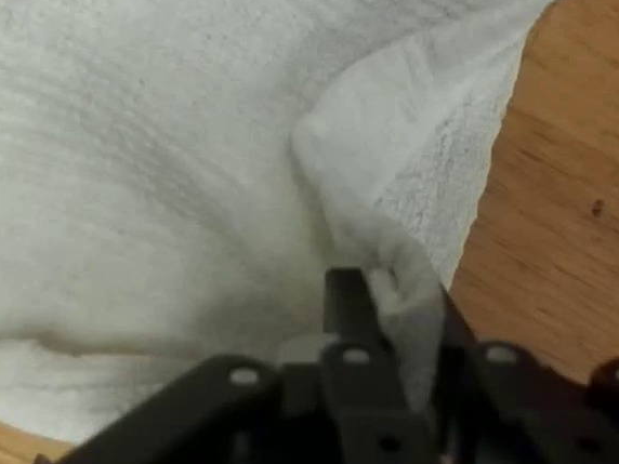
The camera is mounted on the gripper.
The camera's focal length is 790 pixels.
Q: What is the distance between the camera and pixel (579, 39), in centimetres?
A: 21.3
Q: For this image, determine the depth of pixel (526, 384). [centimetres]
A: 12.4
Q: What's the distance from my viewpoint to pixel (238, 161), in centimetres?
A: 20.3
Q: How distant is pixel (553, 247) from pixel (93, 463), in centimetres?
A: 16.0
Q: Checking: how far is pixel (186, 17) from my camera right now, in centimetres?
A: 19.5
